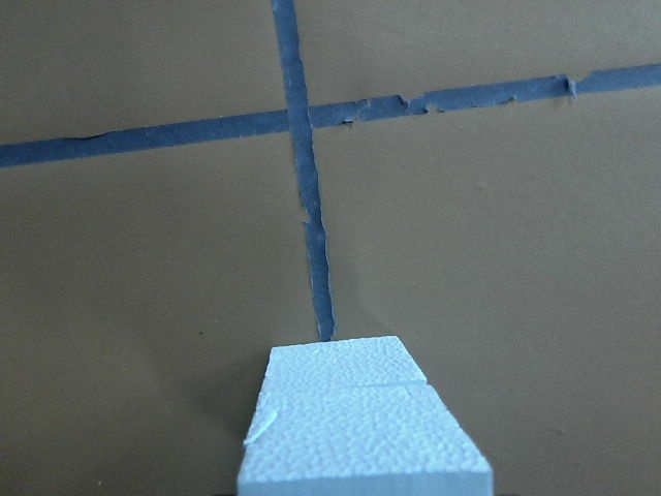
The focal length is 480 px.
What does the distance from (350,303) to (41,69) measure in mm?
174

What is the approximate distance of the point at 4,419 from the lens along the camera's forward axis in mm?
224

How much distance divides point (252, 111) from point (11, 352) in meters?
0.158

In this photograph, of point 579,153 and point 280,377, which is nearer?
point 280,377

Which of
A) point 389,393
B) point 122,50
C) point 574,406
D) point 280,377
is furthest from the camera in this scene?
point 574,406

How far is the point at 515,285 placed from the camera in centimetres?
22.9

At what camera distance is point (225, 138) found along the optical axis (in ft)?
0.717

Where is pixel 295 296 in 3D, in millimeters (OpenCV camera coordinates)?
(-16, 21, 225)

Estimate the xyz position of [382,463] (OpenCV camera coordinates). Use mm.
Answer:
(13, 54, 121)

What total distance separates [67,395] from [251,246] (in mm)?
111

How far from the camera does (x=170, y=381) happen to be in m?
0.226

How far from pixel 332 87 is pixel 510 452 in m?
0.194

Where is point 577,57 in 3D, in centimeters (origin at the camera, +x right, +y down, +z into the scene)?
(11.4, -9.0, 22.2)

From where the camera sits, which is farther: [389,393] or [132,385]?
[132,385]

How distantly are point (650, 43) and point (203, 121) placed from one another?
210 mm

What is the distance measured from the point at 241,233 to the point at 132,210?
5.0 cm

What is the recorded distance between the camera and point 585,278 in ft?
0.755

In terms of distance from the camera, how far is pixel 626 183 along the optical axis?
0.227 metres

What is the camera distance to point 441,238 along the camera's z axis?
226 mm

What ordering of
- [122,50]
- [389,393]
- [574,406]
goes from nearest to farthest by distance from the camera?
[389,393]
[122,50]
[574,406]

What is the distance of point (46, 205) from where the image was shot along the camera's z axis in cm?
21.7

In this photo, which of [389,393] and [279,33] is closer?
[389,393]

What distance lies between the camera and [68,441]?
226 millimetres
